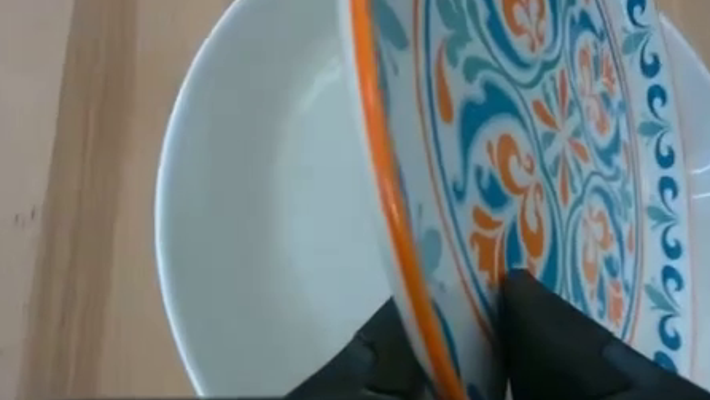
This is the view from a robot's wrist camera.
Along the viewing direction, how far away is the plain white plate located at (249, 230) (centimetres)? Use a full sentence.
The plain white plate located at (249, 230) has a depth from the camera of 16.1 cm.

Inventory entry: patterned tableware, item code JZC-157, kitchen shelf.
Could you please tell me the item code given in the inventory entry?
The code is JZC-157.

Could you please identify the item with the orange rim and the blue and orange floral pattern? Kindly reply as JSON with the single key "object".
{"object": "plate"}

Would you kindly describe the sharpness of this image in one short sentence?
The image is somewhat soft and blurry.

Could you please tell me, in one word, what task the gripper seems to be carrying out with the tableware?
Stacking

